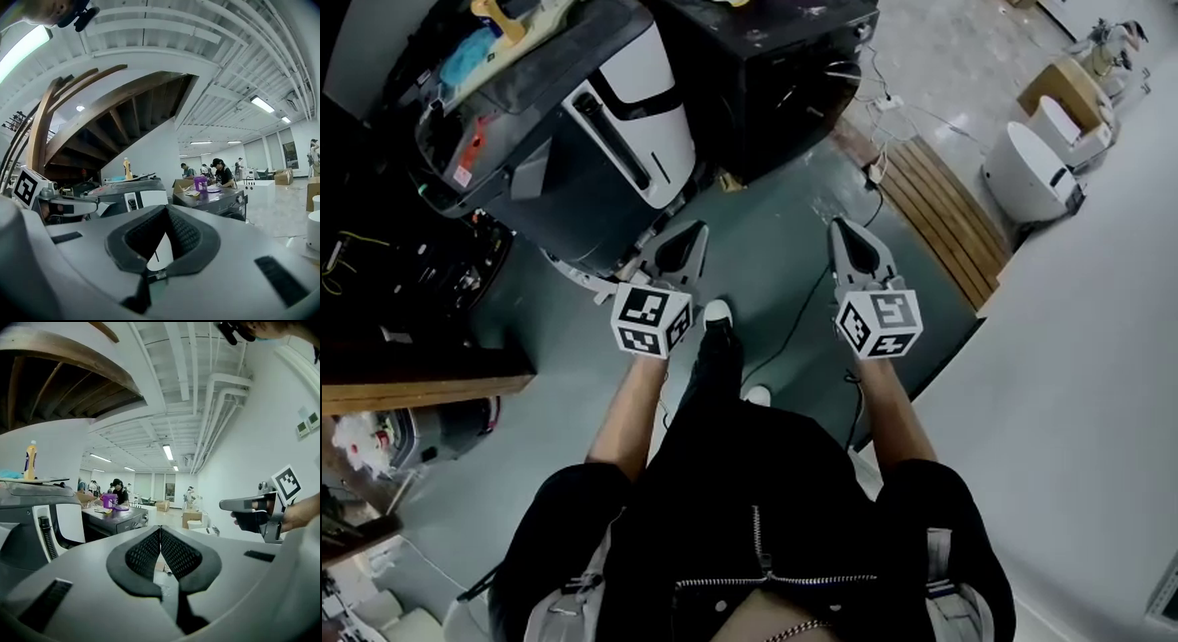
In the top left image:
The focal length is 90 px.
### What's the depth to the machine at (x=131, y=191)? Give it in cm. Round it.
65

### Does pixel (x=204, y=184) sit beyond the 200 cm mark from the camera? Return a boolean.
False

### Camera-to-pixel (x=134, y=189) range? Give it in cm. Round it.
68

